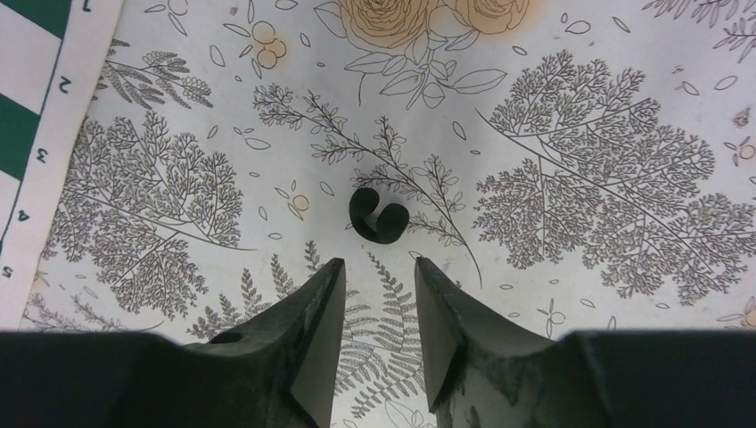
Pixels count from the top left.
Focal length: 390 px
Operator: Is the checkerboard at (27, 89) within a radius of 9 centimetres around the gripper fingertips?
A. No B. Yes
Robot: A
